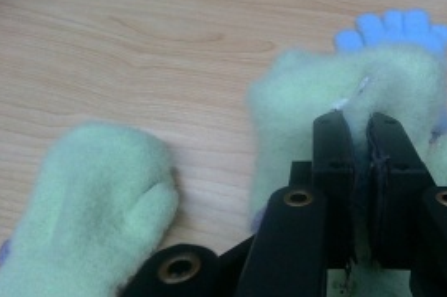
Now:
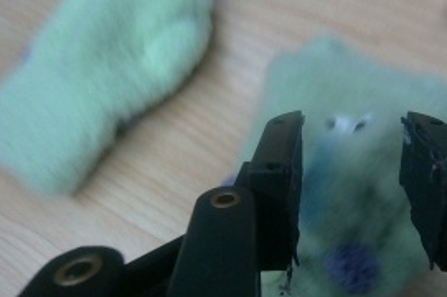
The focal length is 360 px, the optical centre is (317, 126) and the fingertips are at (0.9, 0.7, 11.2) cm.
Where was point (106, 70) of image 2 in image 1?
[98, 247]
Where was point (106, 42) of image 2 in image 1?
[92, 223]
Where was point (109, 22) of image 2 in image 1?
[91, 205]
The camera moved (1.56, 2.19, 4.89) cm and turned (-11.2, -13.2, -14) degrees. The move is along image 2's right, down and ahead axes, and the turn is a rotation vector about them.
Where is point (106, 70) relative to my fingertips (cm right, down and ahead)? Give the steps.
Same point in image 1: (98, 247)
Lens distortion: small
Without the rotation = (98, 247) rotated by (11.2, 13.2, 14) degrees = (192, 126)
Disparity in x = 192 − 106 = 86 px
Pixels from centre = 192 − 317 = -125 px
Depth = (focal length × move right − pixels from centre × move ahead) / disparity = (360 × 1.56 − (-125) × 4.89) / 86 = (561.6 − (-611.25)) / 86 = 1172.85 / 86 = 13.6 cm
Right of the camera ≈ -8.1 cm
Down from the camera ≈ -2.2 cm
Offset = (right, down, depth) − fingertips = (-8.1, -2.2, 13.6) − (0.9, 0.7, 11.2) = (-9.0, -2.9, 2.4) cm
Between the fingers? no
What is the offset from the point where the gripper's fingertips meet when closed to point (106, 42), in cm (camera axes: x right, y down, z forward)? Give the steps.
Same point in image 1: (92, 223)
Lens distortion: small
Without the rotation = (92, 223) rotated by (11.2, 13.2, 14) degrees = (191, 104)
Disparity in x = 191 − 106 = 85 px
Pixels from centre = 191 − 317 = -126 px
Depth = (focal length × move right − pixels from centre × move ahead) / disparity = (360 × 1.56 − (-126) × 4.89) / 85 = (561.6 − (-616.14)) / 85 = 1177.74 / 85 = 13.9 cm
Right of the camera = (x − centre x) × depth / focal length = (106 − 317) × 13.9 / 360 = -8.1 cm
Down from the camera = (y − centre y) × depth / focal length = (42 − 126) × 13.9 / 360 = -3.2 cm
Offset = (right, down, depth) − fingertips = (-8.1, -3.2, 13.9) − (0.9, 0.7, 11.2) = (-9.0, -3.9, 2.7) cm
Between the fingers? no
